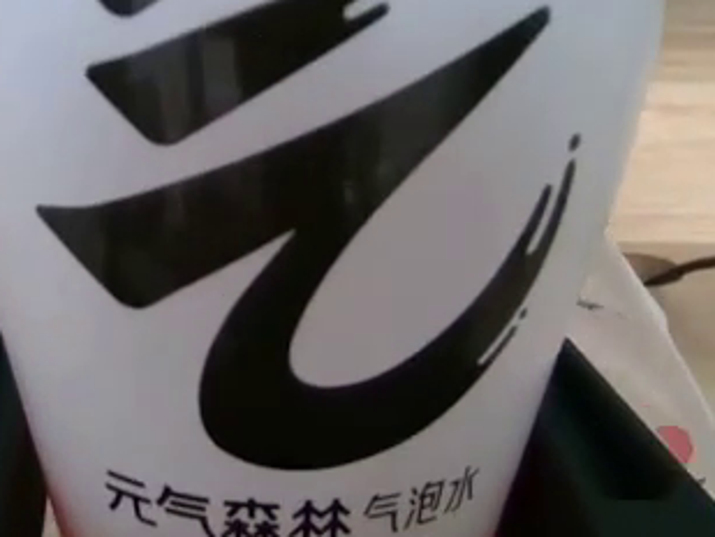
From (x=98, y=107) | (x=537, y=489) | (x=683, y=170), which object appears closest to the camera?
(x=98, y=107)

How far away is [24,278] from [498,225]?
0.04m

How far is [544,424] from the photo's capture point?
0.09 metres

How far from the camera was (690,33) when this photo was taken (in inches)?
15.96

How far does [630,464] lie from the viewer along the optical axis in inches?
3.59

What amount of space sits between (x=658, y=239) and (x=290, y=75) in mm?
413

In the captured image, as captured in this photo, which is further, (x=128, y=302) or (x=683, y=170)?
(x=683, y=170)

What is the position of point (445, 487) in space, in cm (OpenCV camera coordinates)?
(0.8, 2.2, 7.8)

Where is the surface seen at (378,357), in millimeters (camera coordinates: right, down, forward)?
(2, 8, 67)

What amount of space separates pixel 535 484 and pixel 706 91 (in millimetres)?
369

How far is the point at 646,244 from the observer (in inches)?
17.01

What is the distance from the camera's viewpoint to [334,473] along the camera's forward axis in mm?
71

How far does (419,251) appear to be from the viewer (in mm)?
63

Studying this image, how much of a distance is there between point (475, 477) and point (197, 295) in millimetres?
37

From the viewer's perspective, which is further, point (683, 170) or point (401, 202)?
point (683, 170)

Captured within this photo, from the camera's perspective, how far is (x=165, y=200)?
0.06m

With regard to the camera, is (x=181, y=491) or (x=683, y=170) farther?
(x=683, y=170)

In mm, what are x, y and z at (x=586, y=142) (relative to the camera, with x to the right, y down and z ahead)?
(18, -10, 67)

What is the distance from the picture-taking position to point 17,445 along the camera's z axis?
8.1 cm

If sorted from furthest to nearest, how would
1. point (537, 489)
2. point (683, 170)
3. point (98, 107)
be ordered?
point (683, 170)
point (537, 489)
point (98, 107)

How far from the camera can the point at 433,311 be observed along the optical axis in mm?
66
